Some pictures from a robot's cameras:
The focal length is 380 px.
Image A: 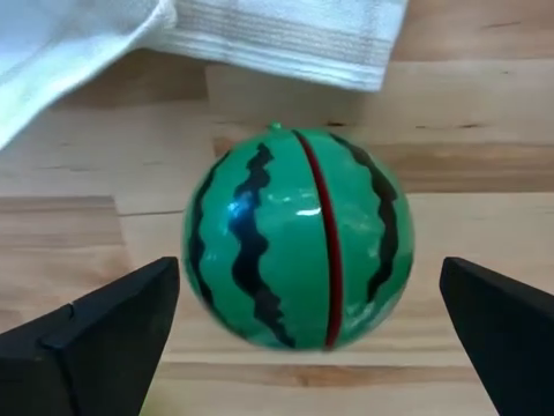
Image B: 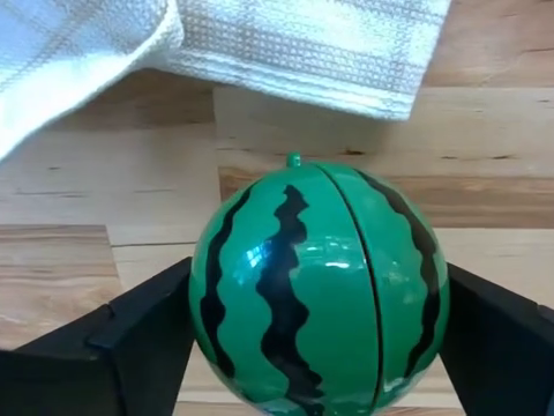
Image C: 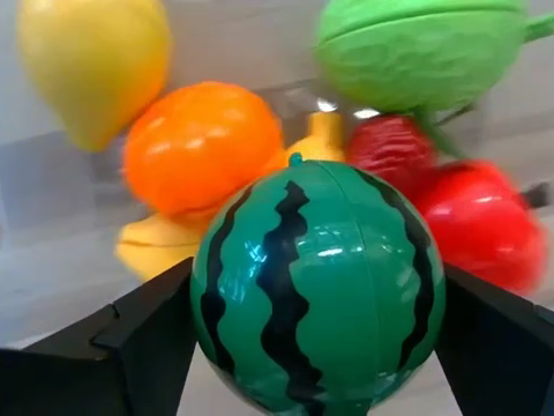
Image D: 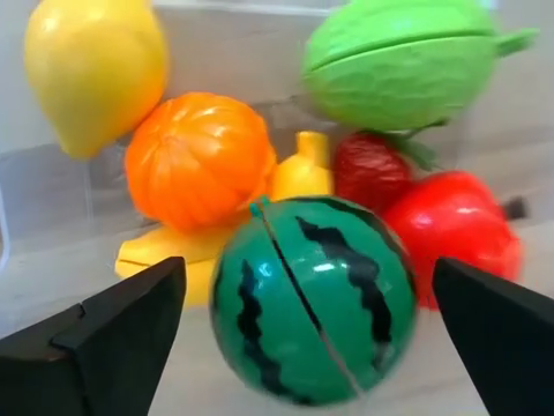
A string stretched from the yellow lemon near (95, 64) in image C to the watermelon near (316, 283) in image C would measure 9.3 cm.
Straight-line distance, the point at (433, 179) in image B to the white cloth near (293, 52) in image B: 5.7 cm.
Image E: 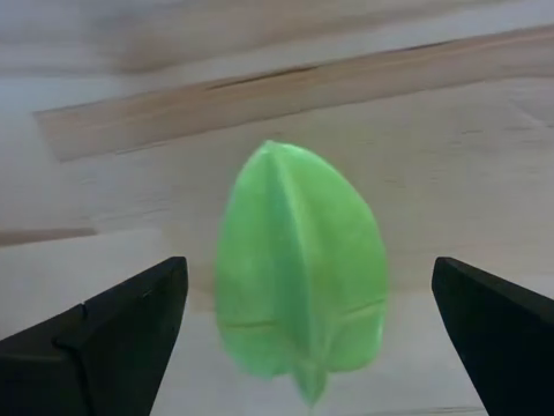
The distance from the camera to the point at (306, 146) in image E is 10.9 cm.
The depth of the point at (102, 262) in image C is 17.0 cm.
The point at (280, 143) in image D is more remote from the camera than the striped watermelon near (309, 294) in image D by 7.6 cm.
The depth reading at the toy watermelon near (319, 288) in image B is 6.8 cm.
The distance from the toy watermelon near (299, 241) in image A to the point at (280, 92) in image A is 5.7 cm.
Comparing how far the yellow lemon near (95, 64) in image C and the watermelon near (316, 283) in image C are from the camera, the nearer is the watermelon.
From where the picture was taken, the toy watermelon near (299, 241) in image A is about 7.9 cm away.
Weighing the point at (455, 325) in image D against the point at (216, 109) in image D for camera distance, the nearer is the point at (455, 325) in image D.
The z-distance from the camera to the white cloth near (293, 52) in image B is 8.6 cm.
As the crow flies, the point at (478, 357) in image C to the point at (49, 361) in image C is 7.9 cm.
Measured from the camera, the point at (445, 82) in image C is 11.4 cm away.
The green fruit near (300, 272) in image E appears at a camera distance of 9.6 cm.
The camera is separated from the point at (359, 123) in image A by 11.9 cm.
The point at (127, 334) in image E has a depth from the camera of 7.3 cm.
